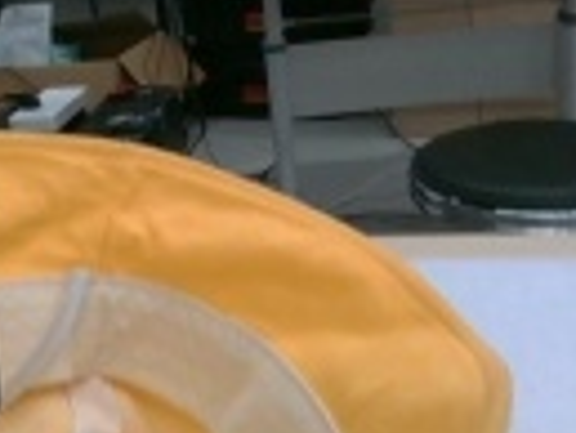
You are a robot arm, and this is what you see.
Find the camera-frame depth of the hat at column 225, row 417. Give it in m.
Maybe 0.262 meters.
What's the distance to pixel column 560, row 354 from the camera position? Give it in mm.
That's 345 millimeters.
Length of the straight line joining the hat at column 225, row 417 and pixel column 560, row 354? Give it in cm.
I get 14.0 centimeters.
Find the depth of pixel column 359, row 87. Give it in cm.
195.1 centimeters, roughly.
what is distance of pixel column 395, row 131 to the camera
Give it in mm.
The camera is 2774 millimeters from pixel column 395, row 131.
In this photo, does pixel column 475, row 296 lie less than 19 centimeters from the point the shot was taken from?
No
